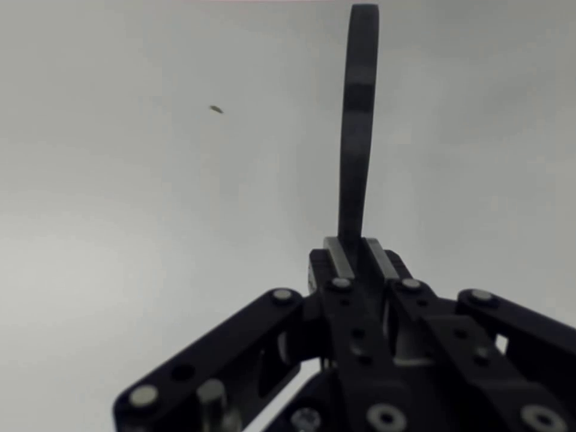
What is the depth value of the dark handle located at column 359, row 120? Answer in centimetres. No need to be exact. Approx. 15 centimetres.
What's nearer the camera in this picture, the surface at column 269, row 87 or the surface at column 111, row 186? The surface at column 269, row 87.
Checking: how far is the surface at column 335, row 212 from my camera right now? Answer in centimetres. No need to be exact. Approx. 24 centimetres.
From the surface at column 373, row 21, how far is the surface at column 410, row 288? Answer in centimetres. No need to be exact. Approx. 9 centimetres.
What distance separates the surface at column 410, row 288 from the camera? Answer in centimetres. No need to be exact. Approx. 12 centimetres.
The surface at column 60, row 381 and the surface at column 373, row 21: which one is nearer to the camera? The surface at column 373, row 21.
